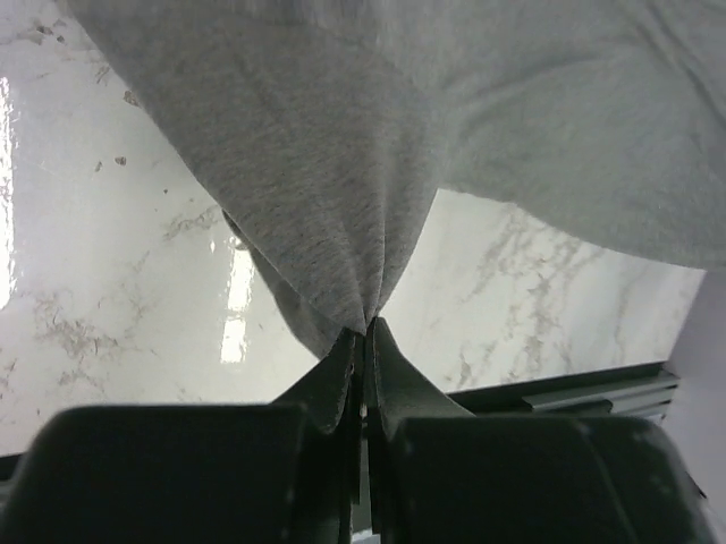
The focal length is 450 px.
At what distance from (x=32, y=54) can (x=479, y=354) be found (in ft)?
1.344

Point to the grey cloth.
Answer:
[340, 217]

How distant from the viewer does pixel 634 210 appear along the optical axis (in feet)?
1.571

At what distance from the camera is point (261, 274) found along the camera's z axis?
0.305 metres

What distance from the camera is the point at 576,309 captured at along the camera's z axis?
0.514 metres

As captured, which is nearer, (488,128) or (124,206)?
(124,206)

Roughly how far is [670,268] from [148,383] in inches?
25.02

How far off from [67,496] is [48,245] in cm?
26.0

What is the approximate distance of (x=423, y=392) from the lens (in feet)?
0.276

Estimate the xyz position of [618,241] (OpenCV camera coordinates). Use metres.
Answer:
(0.278, -0.035, 0.492)

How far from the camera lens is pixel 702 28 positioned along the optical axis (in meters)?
0.442

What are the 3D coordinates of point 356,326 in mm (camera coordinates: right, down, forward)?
(-4, 16, 129)

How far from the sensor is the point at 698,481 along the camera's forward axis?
2.329 feet

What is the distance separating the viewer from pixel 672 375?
2.410ft

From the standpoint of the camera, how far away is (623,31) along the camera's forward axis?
1.304 ft

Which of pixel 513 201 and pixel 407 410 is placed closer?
pixel 407 410

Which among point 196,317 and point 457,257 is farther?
point 457,257

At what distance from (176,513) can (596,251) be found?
1.760ft
